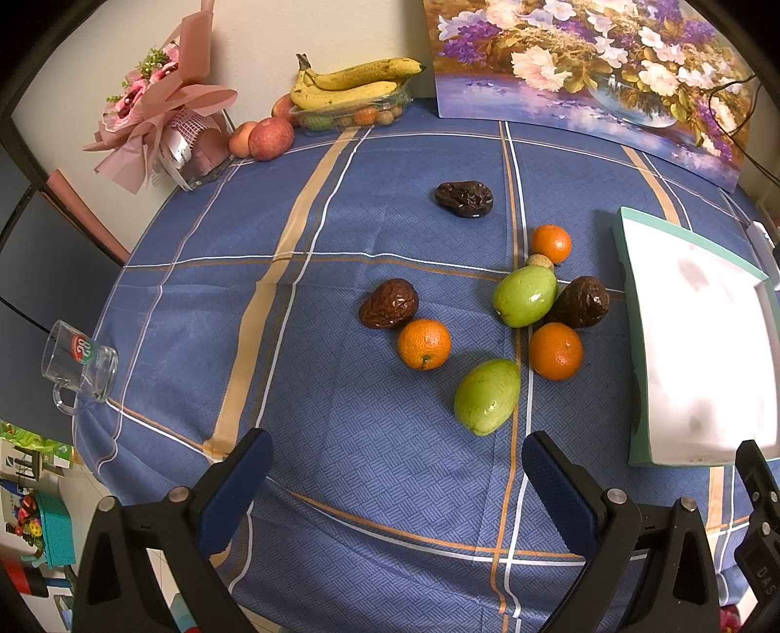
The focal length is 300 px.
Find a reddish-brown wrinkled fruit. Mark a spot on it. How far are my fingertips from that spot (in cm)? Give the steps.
Where the fingertips would meet: at (393, 420), depth ~ 13.1 cm
Reddish-brown wrinkled fruit: at (394, 302), depth ~ 20.6 cm
Ahead = object depth - fingertip depth = 20.6 - 13.1 = 7.5 cm
Right of the fingertips ~ 0.0 cm
Down from the fingertips ~ -6.3 cm
Distance = sqrt(ahead**2 + right**2 + down**2) = sqrt(7.5**2 + 0.0**2 + (-6.3)**2) = 9.8 cm
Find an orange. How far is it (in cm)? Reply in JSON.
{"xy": [556, 348], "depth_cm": 16.9}
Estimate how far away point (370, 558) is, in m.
0.159
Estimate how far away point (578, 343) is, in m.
0.170
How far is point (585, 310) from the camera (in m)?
0.163
